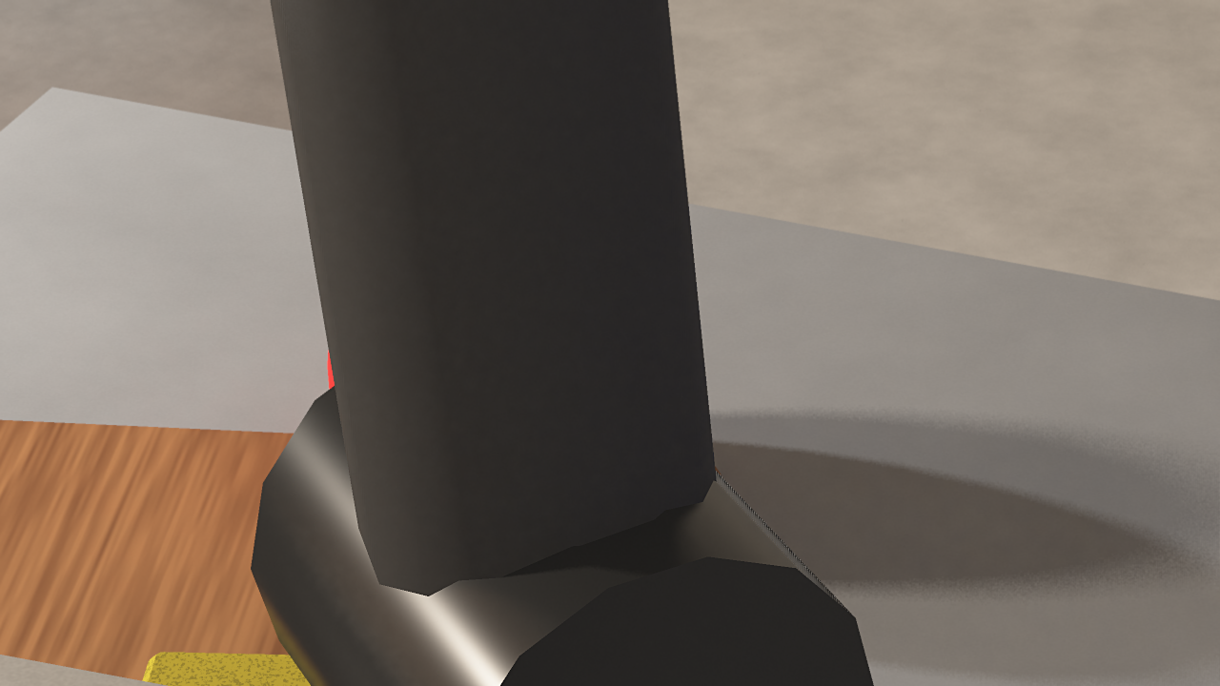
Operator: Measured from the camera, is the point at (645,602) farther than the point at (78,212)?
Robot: No.
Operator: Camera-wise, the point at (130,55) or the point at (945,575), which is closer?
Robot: The point at (945,575) is closest.
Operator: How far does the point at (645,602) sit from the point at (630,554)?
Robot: Around 0.009 meters, point to point.
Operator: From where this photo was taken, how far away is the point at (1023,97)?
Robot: I'd estimate 2.475 meters.
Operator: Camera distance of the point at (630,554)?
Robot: 0.609 meters from the camera.
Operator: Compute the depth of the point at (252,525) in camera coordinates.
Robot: 0.925 meters or so.
